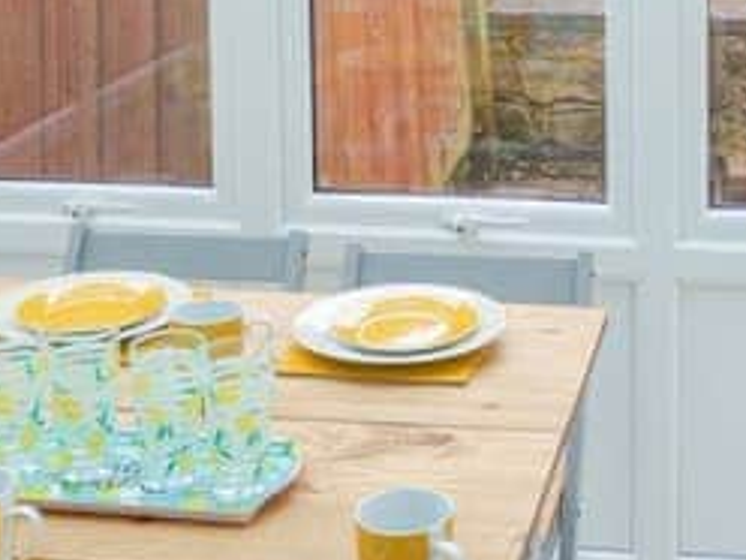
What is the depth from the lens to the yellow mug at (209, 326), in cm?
328.9
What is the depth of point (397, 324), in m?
3.623
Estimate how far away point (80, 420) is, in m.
3.068
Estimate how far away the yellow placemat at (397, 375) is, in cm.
351.2
